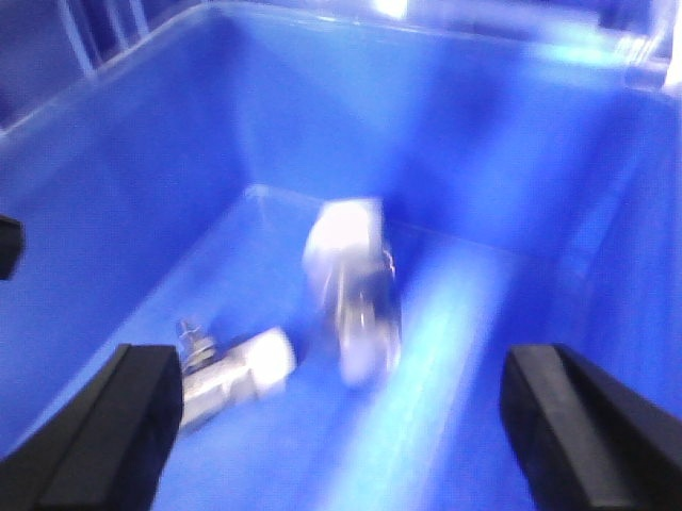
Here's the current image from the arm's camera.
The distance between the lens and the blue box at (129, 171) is 341 millimetres.
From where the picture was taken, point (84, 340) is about 345 millimetres away.
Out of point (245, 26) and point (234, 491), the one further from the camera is point (245, 26).
